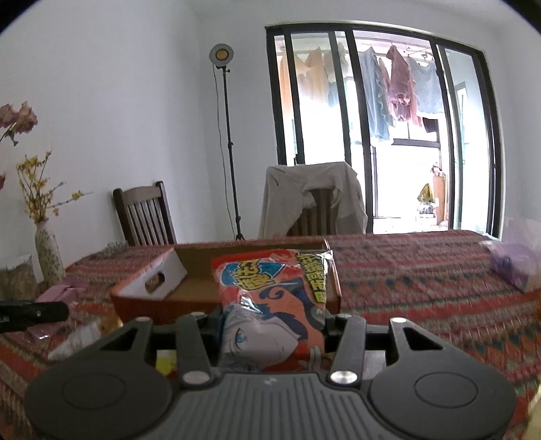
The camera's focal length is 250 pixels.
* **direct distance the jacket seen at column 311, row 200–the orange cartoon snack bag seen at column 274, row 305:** 119.3 cm
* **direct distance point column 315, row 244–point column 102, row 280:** 54.5 cm
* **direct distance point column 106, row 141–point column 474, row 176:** 307.7 cm
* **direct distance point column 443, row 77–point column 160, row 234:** 274.4 cm
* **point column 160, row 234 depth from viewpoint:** 122.6 cm
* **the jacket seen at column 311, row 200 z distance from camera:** 125.7 cm
